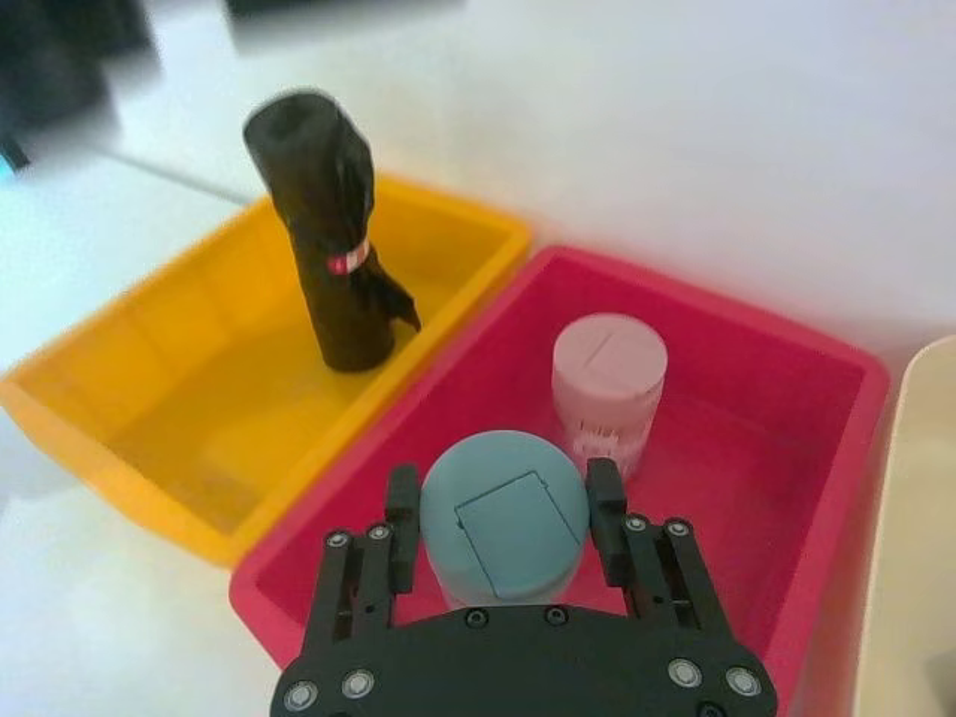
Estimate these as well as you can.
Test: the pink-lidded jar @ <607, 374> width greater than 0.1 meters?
no

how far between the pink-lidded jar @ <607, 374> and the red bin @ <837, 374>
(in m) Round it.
0.11

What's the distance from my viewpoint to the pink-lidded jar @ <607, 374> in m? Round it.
0.25

